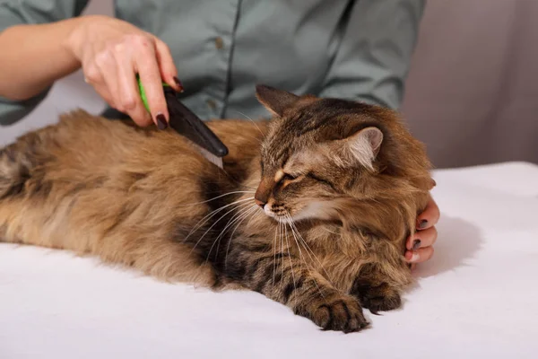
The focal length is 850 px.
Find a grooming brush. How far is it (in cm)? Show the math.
Pixel: (189, 126)
Edge pixels: (137, 75), (221, 157)
Apparent size = √((221 − 137)² + (157 − 75)²) = 117 px
Physical size ≈ 11.0 cm
Distance from the camera = focal length × physical size / apparent size = 850 × 11.0 / 117 = 79.9 cm
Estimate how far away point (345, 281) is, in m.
0.746
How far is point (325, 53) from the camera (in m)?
1.042
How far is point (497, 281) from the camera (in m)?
0.762
